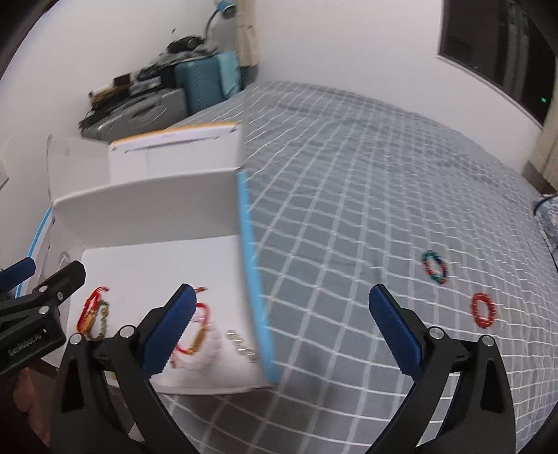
Prompt: Can you tell how far the point at [213, 256] is from the camera?
a. 30.3 cm
b. 14.6 cm
Response: a

Prompt: Can you tell how far the point at [134, 120] is from the camera?
a. 100.0 cm
b. 176.2 cm
c. 56.8 cm
Response: c

Prompt: Can you tell how far the point at [197, 316] is from the camera?
a. 87.3 cm
b. 45.8 cm
c. 166.4 cm
d. 24.0 cm
Response: d

Prompt: Can you tell how far the point at [164, 354] is from the camera?
a. 13.2 cm
b. 6.7 cm
Response: b

Prompt: Can you tell how far the point at [395, 105] is from the camera?
a. 182.7 cm
b. 87.0 cm
c. 41.4 cm
Response: b

Prompt: Can you tell how far the point at [402, 253] is from the camera?
a. 33.2 cm
b. 54.7 cm
Response: a

